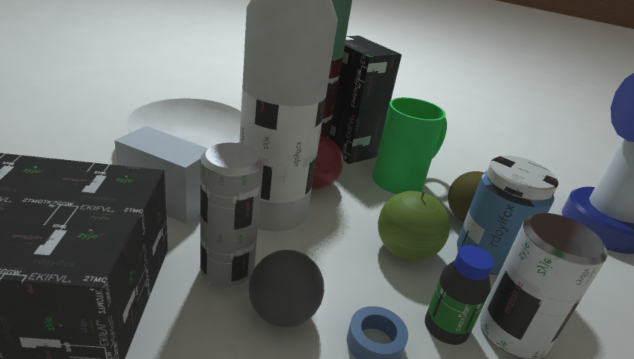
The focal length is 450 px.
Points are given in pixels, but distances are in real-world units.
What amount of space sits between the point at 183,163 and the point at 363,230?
0.730ft

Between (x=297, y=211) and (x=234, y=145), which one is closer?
(x=234, y=145)

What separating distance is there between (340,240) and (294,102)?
0.175m

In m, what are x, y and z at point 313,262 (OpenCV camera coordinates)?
(-0.003, 0.073, 0.394)

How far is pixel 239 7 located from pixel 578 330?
137.2 cm

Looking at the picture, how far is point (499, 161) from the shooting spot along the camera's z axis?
482mm

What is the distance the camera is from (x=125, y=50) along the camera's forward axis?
0.973 m

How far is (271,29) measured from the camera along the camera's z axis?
401 millimetres

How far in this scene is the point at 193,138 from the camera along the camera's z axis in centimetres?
66.9

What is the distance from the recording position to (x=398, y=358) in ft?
1.261

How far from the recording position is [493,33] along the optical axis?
1.712 metres

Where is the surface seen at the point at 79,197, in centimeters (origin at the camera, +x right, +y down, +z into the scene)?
(-19.2, 1.4, 36.4)

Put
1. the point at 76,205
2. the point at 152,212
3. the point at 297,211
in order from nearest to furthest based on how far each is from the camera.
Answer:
1. the point at 76,205
2. the point at 152,212
3. the point at 297,211

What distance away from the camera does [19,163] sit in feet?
1.286

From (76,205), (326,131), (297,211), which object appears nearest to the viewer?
(76,205)

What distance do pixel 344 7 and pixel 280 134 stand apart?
20.9 cm

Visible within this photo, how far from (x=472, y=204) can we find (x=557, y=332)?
0.158 m

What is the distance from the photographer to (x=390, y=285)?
0.467 metres

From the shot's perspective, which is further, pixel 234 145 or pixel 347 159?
pixel 347 159

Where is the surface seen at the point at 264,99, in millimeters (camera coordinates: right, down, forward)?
(-51, -78, 436)

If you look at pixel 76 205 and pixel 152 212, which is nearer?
pixel 76 205

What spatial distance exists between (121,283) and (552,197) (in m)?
0.414

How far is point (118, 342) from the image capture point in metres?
0.334
